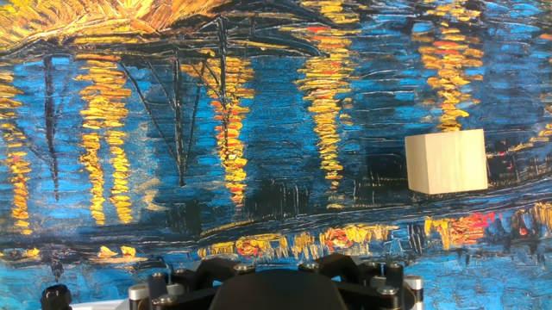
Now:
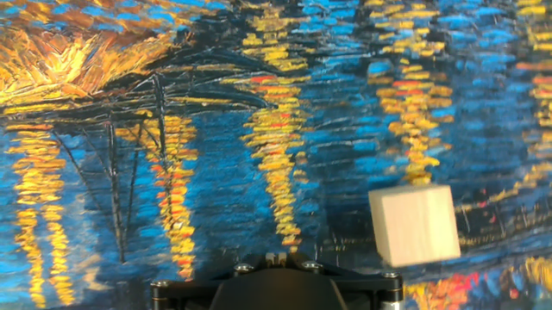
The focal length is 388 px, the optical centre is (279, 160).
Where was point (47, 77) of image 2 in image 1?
[118, 11]
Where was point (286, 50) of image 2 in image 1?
[341, 4]
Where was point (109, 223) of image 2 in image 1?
[171, 150]
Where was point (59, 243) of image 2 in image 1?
[121, 166]
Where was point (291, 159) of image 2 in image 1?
[338, 104]
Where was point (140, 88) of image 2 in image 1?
[205, 29]
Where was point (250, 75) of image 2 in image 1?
[307, 25]
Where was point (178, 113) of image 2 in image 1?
[238, 55]
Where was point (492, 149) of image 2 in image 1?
[514, 106]
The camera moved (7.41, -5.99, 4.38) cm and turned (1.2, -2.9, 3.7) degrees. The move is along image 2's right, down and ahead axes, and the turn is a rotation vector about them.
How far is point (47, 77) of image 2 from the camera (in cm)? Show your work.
In image 1: (118, 11)
Lens distortion: small
Corrected for the turn = (118, 11) rotated by (-1.2, 2.9, -3.7) degrees = (133, 33)
Shift in x = 133 - 47 = 86 px
Pixels from centre = 133 - 279 = -146 px
Depth = (focal length * move right - pixels from centre * move ahead) / shift = (388 * 7.41 - (-146) * 4.38) / 86 = (2875.08 - (-639.48)) / 86 = 3514.56 / 86 = 40.9 cm
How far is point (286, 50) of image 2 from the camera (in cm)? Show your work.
In image 1: (341, 4)
Lens distortion: small
Corrected for the turn = (341, 4) rotated by (-1.2, 2.9, -3.7) degrees = (351, 8)
Shift in x = 351 - 286 = 65 px
Pixels from centre = 351 - 279 = 72 px
Depth = (focal length * move right - pixels from centre * move ahead) / shift = (388 * 7.41 - 72 * 4.38) / 65 = (2875.08 - 315.36) / 65 = 2559.72 / 65 = 39.4 cm
